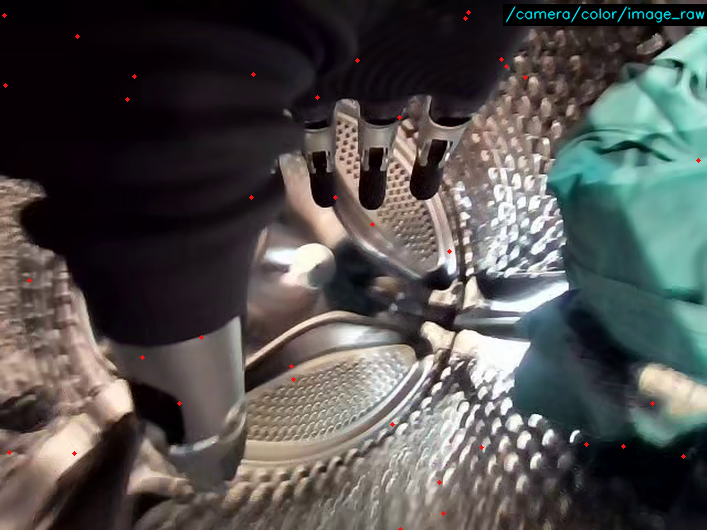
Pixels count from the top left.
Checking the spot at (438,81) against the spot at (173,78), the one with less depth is the spot at (173,78).
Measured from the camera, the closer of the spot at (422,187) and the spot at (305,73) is the spot at (305,73).
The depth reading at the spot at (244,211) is 62 mm.
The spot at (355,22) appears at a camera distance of 63 mm.
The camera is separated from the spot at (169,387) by 74 mm.
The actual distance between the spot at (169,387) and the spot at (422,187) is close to 144 mm.
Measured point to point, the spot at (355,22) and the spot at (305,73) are 12 mm apart.
